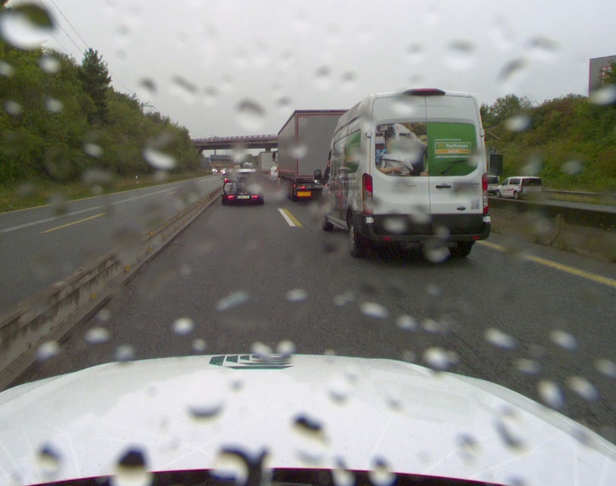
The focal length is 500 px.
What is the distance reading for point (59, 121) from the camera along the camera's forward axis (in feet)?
102

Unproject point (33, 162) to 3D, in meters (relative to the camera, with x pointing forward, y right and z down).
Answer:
(27.82, -16.71, -4.73)

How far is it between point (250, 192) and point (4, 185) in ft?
43.7

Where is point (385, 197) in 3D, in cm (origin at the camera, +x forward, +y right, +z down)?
(777, 112, -72)

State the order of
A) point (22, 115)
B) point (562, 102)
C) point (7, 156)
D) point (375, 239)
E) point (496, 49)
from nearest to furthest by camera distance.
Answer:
point (375, 239) → point (496, 49) → point (7, 156) → point (22, 115) → point (562, 102)

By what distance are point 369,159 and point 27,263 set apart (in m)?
5.72

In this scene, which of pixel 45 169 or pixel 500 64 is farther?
pixel 45 169

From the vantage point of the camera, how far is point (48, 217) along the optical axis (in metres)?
15.3

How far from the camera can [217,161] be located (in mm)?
19357

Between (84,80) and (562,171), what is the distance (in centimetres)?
4767

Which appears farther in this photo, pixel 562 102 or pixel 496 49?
pixel 562 102

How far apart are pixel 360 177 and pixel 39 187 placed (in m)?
24.1

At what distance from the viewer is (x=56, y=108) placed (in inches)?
1316

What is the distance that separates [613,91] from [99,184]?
161ft

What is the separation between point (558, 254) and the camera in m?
9.54

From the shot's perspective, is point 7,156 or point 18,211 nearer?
point 18,211

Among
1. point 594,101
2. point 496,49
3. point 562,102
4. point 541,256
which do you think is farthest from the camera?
point 562,102

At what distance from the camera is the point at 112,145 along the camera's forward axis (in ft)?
137

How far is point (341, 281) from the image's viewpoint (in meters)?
7.63

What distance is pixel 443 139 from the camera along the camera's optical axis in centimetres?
781

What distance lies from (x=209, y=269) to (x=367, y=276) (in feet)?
7.70

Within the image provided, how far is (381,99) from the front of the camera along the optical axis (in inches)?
304

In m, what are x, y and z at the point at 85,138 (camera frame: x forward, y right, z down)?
(36.37, -17.54, -8.03)
